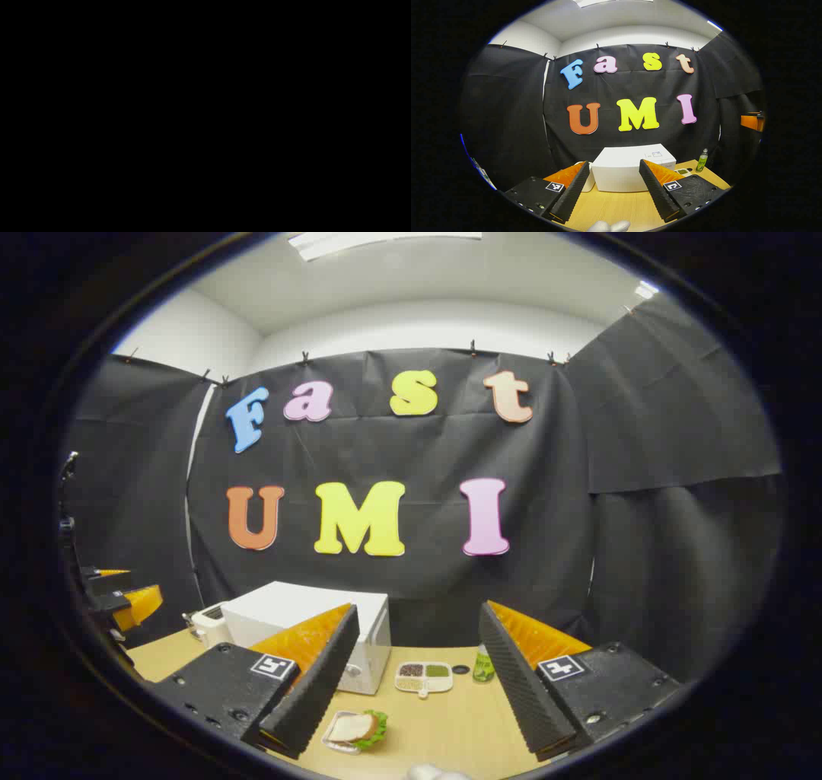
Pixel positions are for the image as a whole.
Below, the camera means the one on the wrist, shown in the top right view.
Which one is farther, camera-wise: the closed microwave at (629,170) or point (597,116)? Point (597,116)
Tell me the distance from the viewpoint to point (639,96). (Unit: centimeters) 81.8 cm
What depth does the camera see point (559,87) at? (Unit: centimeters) 82.4 cm
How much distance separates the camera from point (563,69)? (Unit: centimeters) 82.6 cm
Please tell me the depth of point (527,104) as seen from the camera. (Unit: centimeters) 63.3 cm
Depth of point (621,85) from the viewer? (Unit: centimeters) 82.4 cm
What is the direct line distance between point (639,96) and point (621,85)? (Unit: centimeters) 17.5 cm
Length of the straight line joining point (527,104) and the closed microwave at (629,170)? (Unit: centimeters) 93.1 cm
